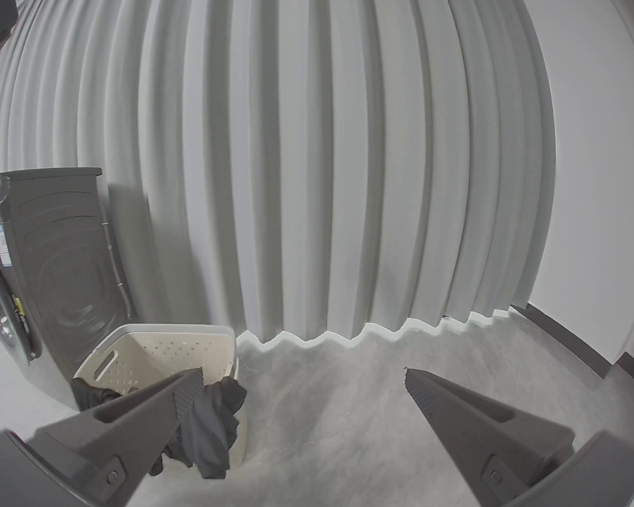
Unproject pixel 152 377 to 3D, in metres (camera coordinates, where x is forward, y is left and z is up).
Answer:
(0.519, 0.523, -0.398)

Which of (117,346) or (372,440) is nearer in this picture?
(117,346)

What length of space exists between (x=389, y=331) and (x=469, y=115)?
1.087 m

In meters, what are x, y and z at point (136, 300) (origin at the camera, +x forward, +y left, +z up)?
(0.798, 0.833, -0.215)

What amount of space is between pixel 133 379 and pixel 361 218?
3.119 feet

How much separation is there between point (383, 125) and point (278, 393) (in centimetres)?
111.0

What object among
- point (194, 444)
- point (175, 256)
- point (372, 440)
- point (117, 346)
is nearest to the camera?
point (194, 444)

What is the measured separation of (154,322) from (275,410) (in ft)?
2.420

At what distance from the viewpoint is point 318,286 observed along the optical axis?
91.5cm

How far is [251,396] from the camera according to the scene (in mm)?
669

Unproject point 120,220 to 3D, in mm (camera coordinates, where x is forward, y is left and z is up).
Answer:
(702, 823, 148)

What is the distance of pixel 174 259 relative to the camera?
0.814 meters

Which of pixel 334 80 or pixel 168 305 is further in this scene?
pixel 168 305

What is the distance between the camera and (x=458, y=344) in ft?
3.051

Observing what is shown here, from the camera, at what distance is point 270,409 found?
62.0 centimetres

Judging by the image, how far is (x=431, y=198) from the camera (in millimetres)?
885

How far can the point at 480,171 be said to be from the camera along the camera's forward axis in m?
0.840

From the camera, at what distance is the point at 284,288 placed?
3.088 feet

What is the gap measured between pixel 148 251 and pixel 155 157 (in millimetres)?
423

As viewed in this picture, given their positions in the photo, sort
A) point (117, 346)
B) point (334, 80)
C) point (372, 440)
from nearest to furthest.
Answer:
point (117, 346), point (372, 440), point (334, 80)

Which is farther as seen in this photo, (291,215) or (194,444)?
(291,215)

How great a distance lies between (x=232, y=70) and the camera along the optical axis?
651 mm

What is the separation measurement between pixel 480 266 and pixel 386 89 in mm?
925
